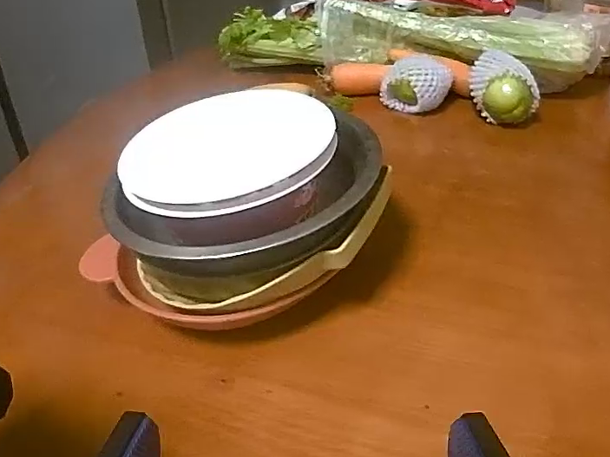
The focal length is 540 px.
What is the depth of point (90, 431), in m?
0.233
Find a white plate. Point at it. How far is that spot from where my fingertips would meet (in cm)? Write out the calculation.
Where the fingertips would meet: at (313, 429), depth ~ 12.9 cm
White plate: at (219, 155), depth ~ 24.2 cm
Forward = object depth - fingertip depth = 24.2 - 12.9 = 11.3 cm
Right of the fingertips ~ -4.2 cm
Down from the fingertips ~ -9.5 cm
Distance = sqrt(forward**2 + right**2 + down**2) = sqrt(11.3**2 + (-4.2)**2 + (-9.5)**2) = 15.3 cm
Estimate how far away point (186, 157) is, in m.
0.246
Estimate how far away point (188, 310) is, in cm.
24.6
